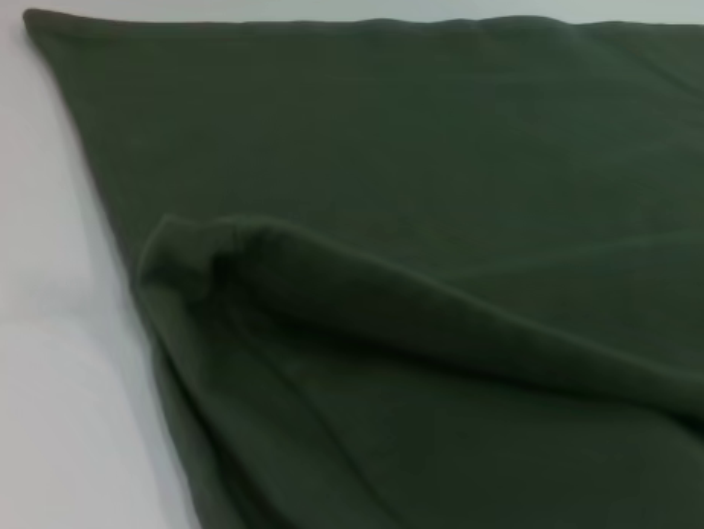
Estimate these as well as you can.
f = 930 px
depth at the spot at pixel (x=336, y=421):
26.3 centimetres.
estimated depth of the spot at pixel (x=488, y=176):
40.2 centimetres.
true distance the spot at pixel (x=174, y=9) to the spot at pixel (x=81, y=320):
26.8 centimetres.
